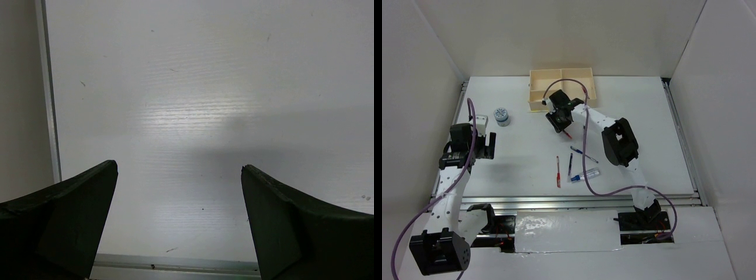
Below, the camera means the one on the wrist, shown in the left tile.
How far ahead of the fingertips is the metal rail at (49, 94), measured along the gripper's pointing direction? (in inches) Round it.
7
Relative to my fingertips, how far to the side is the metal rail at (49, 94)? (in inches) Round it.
8 left
